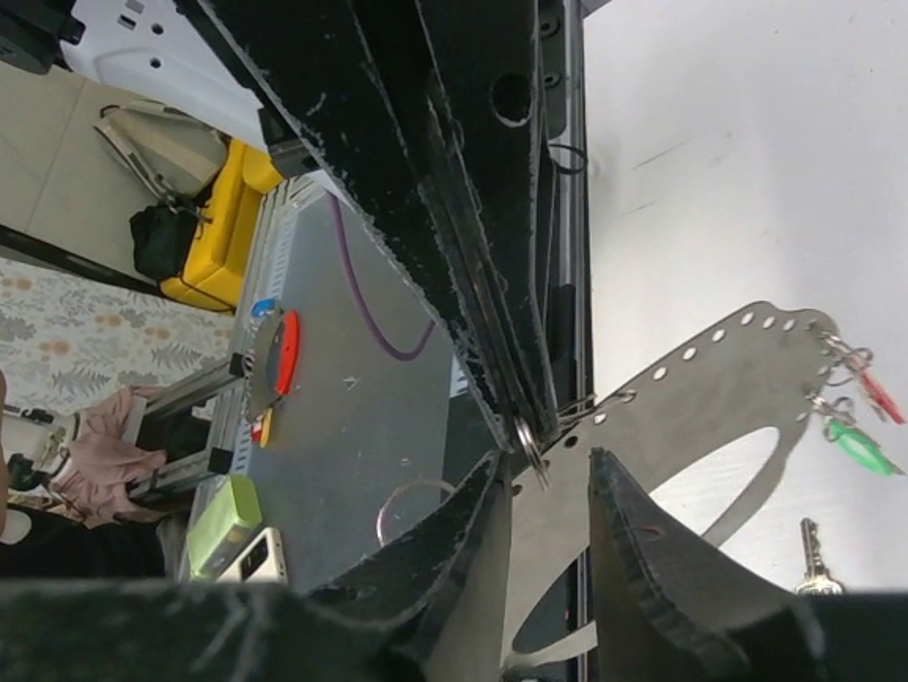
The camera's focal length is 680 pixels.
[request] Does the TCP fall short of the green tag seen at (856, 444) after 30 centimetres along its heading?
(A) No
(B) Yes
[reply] (A)
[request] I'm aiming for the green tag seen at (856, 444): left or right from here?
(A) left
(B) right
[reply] (B)
